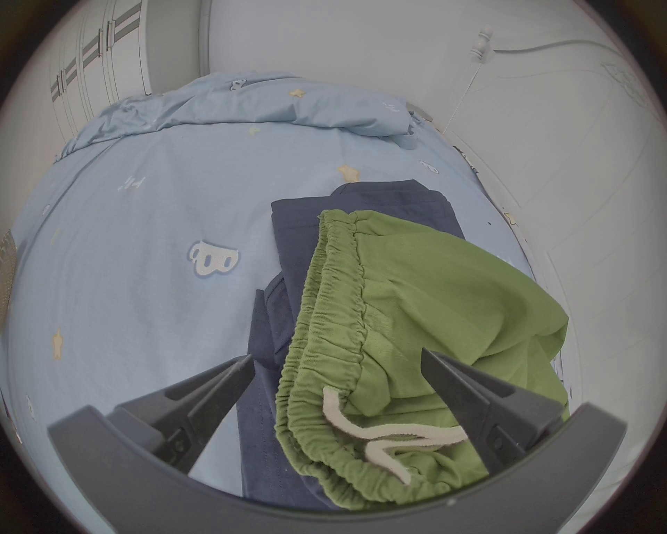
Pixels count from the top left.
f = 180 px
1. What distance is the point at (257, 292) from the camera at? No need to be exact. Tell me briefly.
It's about 134 mm away.
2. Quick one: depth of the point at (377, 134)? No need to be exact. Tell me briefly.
Depth: 336 mm.
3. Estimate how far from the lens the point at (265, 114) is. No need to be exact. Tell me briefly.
I'd say 292 mm.
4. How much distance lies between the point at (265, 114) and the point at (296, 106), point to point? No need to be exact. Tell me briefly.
Around 68 mm, point to point.
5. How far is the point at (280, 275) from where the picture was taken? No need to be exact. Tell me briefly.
Somewhere near 141 mm.
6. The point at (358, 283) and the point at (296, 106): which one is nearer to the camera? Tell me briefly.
Should be the point at (358, 283).
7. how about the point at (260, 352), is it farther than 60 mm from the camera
Yes
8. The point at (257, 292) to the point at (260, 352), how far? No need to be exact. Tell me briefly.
Estimated: 46 mm.
